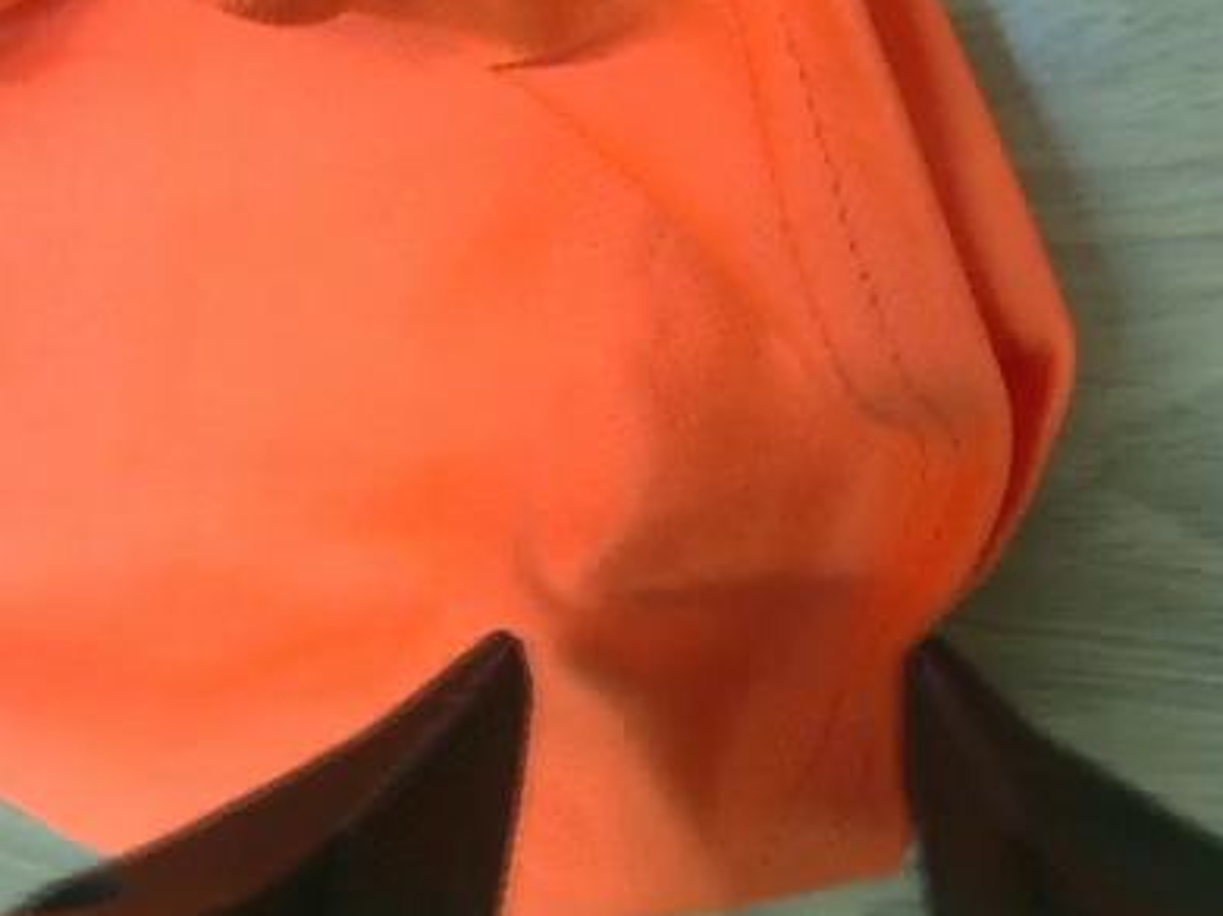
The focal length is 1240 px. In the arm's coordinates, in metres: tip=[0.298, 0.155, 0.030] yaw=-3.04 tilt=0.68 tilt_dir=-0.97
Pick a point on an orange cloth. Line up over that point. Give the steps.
Orange cloth: at (368, 199)
Where the gripper would land: (734, 632)
Gap right in the picture ≈ -0.051 m
Gap up in the picture ≈ 0.053 m
Picture right, in the arm's axes = (cos(yaw), sin(yaw)) = (cos(-3.04), sin(-3.04)) = (-0.995, -0.101)
Picture up, in the arm's axes = (-sin(yaw), cos(yaw)) = (0.101, -0.995)
Move = gap right × picture right + gap up × picture up = -0.051 × (-0.995, -0.101) + 0.053 × (0.101, -0.995) = (0.056, -0.048) m
Goal = tip + move = (0.298, 0.155) + (0.056, -0.048) = (0.354, 0.107) m
Distance to move = √(0.056² + (-0.048)²) = 0.074 m
Lined up before moving (within 0.02 m)? 0.074 ≥ 0.02, so no
